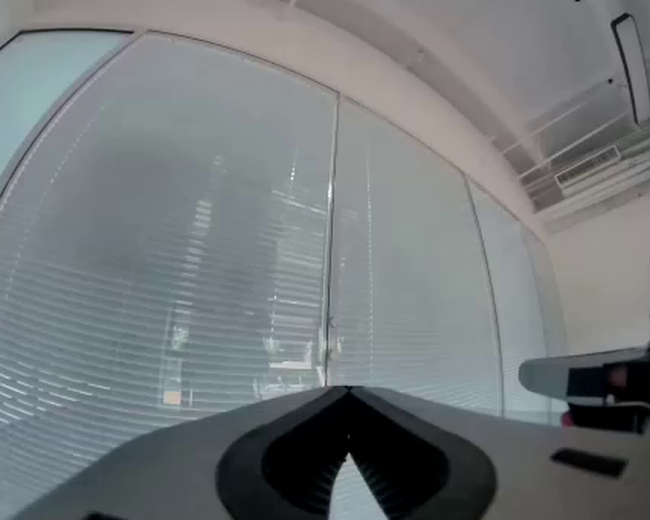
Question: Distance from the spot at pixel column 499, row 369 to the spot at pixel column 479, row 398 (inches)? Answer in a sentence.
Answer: It comes to 11.8 in.

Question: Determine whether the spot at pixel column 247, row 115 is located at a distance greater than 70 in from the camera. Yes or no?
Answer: no

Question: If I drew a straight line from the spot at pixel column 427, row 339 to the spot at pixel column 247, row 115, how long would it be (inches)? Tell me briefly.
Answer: ~50.4 in

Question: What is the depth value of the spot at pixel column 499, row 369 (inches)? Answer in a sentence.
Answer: It's 44.9 in away.

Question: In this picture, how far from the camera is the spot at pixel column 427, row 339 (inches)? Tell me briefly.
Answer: 37.5 in.

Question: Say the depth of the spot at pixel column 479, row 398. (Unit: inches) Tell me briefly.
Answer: About 39.1 in from the camera.

